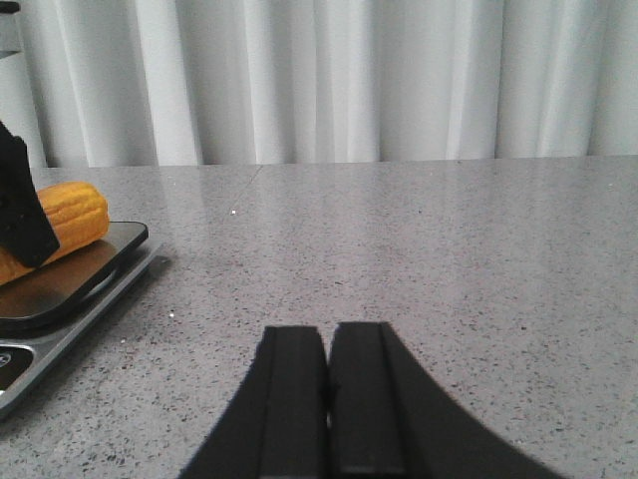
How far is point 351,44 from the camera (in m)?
0.682

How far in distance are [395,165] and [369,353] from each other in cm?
62.5

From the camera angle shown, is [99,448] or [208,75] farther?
[208,75]

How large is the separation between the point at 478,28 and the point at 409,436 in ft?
2.280

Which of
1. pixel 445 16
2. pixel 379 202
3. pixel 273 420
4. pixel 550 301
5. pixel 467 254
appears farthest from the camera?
pixel 445 16

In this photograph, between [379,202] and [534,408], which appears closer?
[534,408]

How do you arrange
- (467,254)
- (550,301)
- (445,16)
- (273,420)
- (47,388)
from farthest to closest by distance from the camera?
(445,16)
(467,254)
(550,301)
(47,388)
(273,420)

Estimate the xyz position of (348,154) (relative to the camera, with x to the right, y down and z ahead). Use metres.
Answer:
(0.048, -0.110, 0.731)

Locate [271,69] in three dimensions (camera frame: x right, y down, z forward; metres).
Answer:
(-0.064, -0.227, 0.707)

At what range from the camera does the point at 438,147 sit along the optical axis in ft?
2.412

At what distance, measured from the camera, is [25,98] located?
2.303ft

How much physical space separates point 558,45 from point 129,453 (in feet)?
2.268

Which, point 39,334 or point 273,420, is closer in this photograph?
point 273,420

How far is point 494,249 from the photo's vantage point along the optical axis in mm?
422

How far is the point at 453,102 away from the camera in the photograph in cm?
70.9

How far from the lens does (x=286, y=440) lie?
7.1 centimetres

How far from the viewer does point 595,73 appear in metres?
0.677

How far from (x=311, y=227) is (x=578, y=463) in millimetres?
311

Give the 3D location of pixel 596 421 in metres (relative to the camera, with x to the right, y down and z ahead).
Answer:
(0.136, 0.093, 0.239)

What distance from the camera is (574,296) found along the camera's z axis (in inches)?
13.68

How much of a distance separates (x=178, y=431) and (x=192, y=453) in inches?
0.67

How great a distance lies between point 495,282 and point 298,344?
0.306 m

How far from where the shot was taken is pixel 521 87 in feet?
2.304
